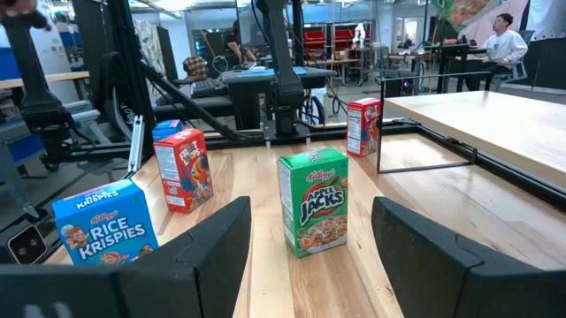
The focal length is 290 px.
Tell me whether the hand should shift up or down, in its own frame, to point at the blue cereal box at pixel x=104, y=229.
Down
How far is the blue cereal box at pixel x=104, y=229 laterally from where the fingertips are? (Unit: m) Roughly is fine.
Left 0.18 meters
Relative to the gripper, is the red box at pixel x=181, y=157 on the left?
Yep
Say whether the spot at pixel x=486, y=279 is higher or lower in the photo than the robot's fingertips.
Lower
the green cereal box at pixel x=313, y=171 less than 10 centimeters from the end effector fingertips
Nope
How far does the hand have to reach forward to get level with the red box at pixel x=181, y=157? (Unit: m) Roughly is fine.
About 0.32 meters
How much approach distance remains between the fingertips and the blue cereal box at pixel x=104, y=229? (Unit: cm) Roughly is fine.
About 13 centimeters
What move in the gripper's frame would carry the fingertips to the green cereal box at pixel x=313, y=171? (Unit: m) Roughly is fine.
Right 0.02 meters / down 0.07 meters / forward 0.20 meters
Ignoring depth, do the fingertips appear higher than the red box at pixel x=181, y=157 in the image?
Nope
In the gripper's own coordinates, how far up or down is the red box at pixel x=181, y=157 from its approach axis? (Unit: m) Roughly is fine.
Down 0.09 meters
